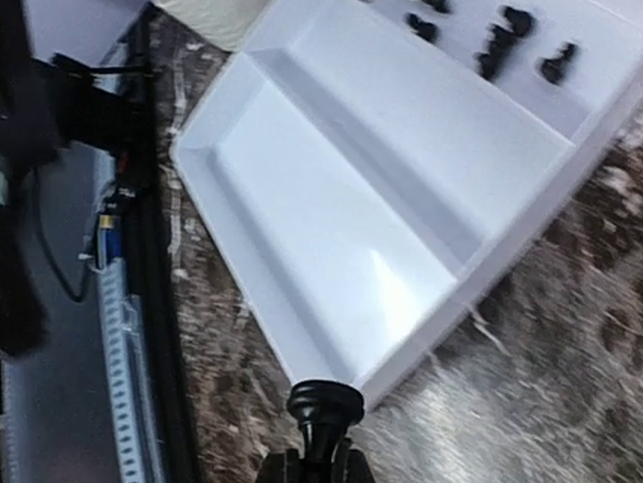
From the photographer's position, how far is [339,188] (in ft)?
1.078

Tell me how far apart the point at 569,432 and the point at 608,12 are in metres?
0.210

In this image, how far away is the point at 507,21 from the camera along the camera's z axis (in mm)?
267

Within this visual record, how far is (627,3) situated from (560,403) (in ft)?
0.632

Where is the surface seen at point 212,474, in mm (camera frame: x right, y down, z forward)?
(-79, 173, 352)

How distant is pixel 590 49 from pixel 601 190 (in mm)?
76

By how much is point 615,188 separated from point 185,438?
344 mm

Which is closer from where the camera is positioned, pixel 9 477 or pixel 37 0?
pixel 37 0

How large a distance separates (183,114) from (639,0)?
1.352 feet

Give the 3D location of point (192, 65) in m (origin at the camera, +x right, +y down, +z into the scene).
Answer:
(-0.132, -0.179, 0.500)

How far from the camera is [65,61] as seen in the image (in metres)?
0.443

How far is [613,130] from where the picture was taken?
21.4cm

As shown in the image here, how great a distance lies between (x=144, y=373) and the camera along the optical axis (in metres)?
0.429

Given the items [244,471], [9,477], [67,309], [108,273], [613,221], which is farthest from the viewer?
[9,477]

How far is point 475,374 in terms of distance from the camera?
246 mm

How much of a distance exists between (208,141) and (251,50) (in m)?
0.086

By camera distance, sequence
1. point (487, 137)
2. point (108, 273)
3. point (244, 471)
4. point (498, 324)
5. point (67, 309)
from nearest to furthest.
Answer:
point (498, 324) < point (487, 137) < point (244, 471) < point (108, 273) < point (67, 309)

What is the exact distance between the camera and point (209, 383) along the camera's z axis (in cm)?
37.5

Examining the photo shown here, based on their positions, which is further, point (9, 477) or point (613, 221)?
point (9, 477)

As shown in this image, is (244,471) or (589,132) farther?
(244,471)

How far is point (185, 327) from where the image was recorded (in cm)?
41.0

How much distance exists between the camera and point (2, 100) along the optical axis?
0.364ft

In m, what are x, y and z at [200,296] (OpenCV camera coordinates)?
(-0.096, 0.044, 0.405)
